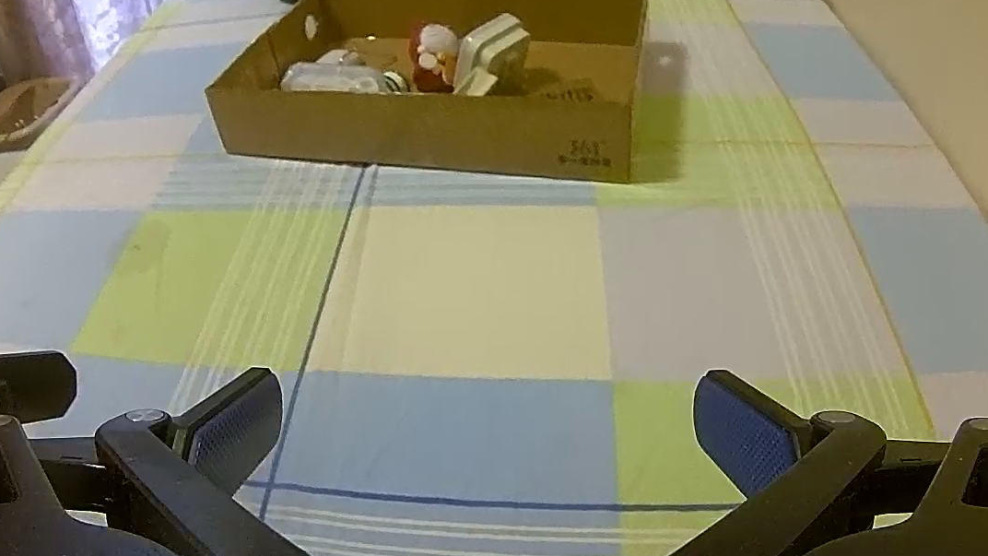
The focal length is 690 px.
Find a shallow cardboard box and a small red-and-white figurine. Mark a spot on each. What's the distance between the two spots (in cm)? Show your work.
Shallow cardboard box: pixel (417, 136), depth ~ 49.0 cm
Small red-and-white figurine: pixel (432, 54), depth ~ 57.9 cm
Offset across the image ~ 8.1 cm
Depth offset = 57.9 - 49.0 = 8.9 cm
Straight-line distance = sqrt(offset across the image**2 + depth offset**2) = sqrt(8.1**2 + 8.9**2) = 12.0 cm
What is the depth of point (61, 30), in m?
1.804
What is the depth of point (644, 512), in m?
0.289
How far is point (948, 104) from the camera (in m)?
0.455
